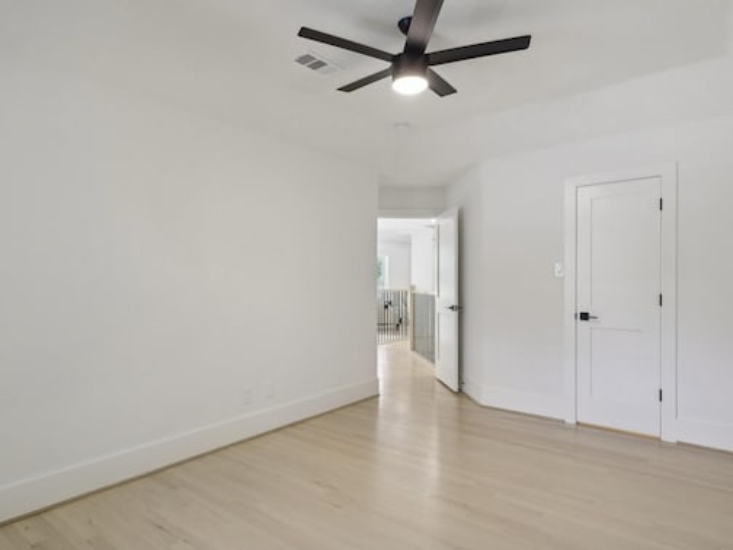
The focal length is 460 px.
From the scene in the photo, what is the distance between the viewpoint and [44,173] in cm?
267

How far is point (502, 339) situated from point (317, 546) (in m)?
3.05

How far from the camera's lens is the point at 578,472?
3.19 metres

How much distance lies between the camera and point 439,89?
2.98m

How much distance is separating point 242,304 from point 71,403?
1.40 metres

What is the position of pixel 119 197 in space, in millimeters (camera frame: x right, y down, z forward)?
(-1612, -506, 3008)

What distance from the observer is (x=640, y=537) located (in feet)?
7.74

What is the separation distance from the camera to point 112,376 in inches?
117

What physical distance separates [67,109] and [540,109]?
3523 mm

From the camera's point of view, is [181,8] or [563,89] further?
[563,89]

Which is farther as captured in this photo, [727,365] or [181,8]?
[727,365]

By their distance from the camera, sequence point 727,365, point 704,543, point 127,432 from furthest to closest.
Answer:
point 727,365
point 127,432
point 704,543

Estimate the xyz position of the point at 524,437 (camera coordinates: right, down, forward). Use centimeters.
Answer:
(134, 138, 390)

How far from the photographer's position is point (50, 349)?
269 cm

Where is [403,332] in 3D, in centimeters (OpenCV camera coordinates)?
(92, 144, 1143)

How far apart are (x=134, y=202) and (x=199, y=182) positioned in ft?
1.77

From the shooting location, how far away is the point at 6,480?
98.6 inches

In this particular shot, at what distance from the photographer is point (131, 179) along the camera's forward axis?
3069 millimetres

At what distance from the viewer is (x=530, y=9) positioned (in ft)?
8.53

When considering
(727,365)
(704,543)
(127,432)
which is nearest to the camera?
(704,543)

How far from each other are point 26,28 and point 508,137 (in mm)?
3701

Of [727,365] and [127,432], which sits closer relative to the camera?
[127,432]

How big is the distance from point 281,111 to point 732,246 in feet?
12.1
